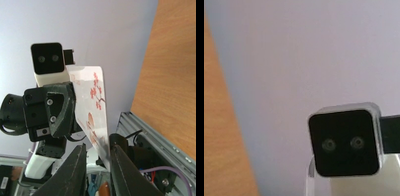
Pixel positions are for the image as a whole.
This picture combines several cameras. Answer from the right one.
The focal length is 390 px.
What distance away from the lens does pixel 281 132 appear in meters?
0.787

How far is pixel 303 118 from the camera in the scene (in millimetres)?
780

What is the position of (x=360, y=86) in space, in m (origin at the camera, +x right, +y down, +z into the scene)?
(0.115, -0.021, 0.761)

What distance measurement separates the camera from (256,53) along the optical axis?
0.811 m

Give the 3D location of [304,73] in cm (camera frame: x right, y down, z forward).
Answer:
(0.5, -4.8, 78.7)

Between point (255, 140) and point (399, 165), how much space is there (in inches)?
23.30

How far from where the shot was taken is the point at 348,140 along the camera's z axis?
23.0 cm

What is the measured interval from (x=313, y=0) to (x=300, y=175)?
13.93 inches

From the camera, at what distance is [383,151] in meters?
0.229

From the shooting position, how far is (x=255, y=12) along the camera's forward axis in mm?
821

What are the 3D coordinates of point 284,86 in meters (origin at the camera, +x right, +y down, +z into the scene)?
(-0.035, -0.022, 0.793)

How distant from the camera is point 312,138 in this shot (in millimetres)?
237

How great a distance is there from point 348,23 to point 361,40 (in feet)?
0.145

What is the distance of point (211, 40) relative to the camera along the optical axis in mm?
793

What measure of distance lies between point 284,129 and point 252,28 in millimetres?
221

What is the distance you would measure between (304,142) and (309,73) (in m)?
0.137

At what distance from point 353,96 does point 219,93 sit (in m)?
0.260

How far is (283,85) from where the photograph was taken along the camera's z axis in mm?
793
